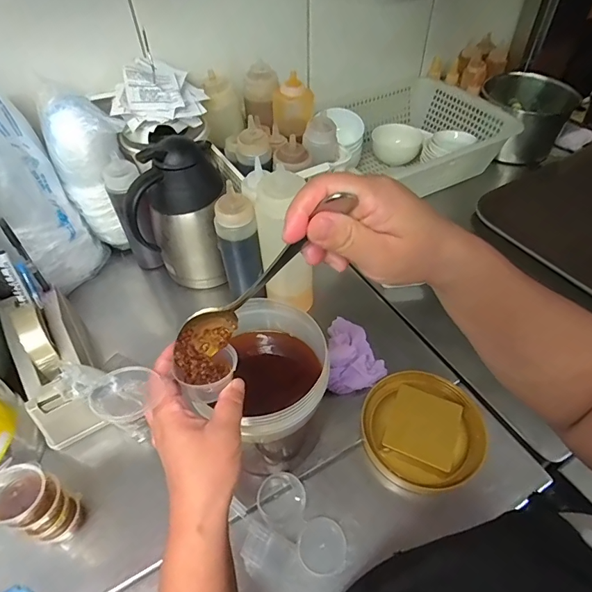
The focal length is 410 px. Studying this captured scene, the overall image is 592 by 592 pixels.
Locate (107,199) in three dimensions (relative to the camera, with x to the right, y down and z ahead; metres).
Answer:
(-0.288, -0.147, 0.621)

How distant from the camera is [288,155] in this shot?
0.630 meters

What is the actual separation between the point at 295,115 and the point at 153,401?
54.1 cm

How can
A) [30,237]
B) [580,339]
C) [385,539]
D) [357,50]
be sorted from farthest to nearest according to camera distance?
[357,50]
[30,237]
[385,539]
[580,339]

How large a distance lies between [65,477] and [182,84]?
58.7 cm

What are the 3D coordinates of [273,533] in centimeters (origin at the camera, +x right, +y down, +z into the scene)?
(-2.3, 24.7, 42.3)

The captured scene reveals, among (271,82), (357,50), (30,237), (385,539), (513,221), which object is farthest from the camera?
(513,221)

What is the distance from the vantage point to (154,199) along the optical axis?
1.858 feet

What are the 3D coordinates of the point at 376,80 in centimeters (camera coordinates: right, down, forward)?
(17.8, -47.7, 90.1)

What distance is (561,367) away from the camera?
11.03 inches

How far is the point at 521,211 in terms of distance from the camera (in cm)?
91.9

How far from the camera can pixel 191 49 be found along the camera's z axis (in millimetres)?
658

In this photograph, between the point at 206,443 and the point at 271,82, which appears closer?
the point at 206,443

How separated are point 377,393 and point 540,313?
27.4 cm

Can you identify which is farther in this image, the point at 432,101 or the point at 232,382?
the point at 432,101

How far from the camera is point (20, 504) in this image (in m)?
0.379

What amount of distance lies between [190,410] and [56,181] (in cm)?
48.2

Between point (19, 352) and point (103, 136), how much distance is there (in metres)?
0.307

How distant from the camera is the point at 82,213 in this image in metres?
0.657

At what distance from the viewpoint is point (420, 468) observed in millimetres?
456

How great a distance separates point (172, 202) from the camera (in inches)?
22.51

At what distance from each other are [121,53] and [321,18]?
37.6cm
